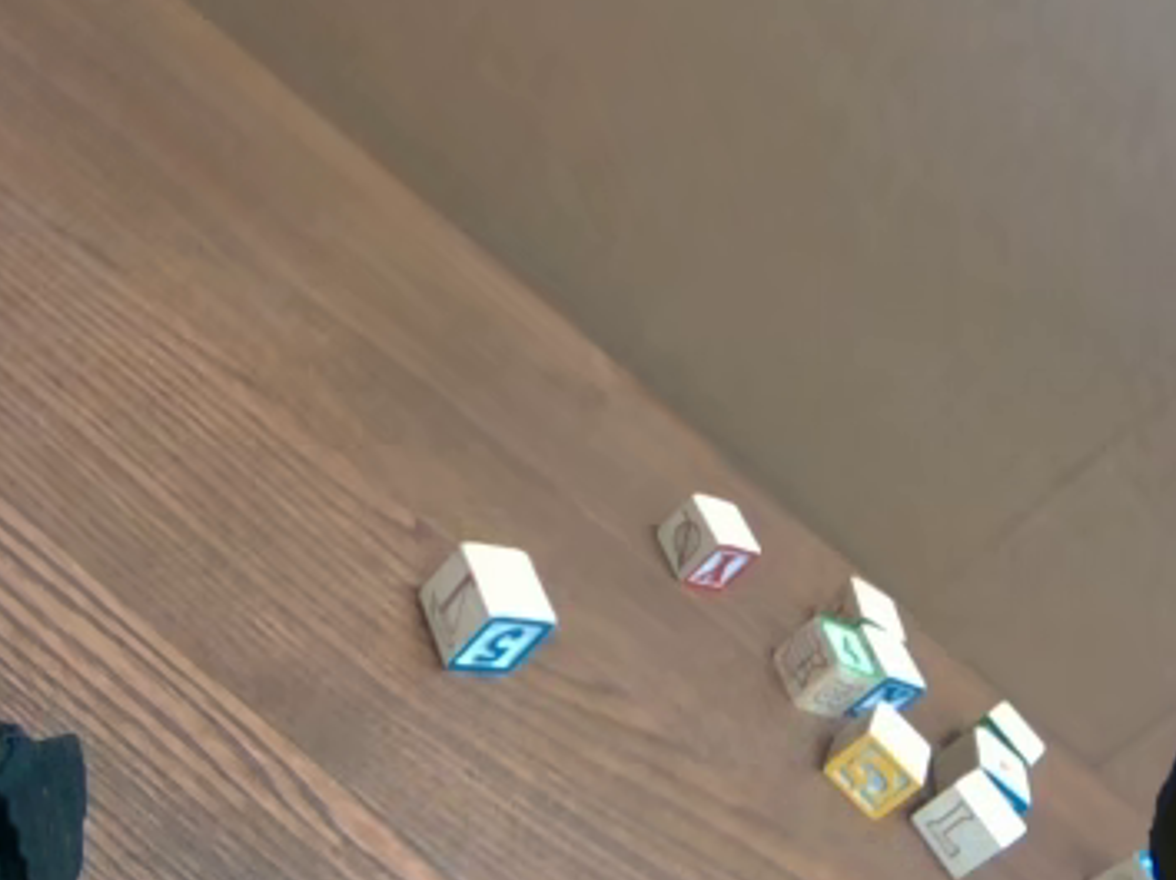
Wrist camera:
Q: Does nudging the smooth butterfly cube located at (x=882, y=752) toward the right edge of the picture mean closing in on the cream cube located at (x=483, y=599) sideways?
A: no
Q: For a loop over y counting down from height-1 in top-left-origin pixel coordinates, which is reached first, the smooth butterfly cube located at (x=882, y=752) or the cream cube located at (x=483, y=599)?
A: the smooth butterfly cube
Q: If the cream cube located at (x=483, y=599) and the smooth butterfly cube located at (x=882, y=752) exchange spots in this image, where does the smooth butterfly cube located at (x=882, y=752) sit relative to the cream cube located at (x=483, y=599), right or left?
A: left
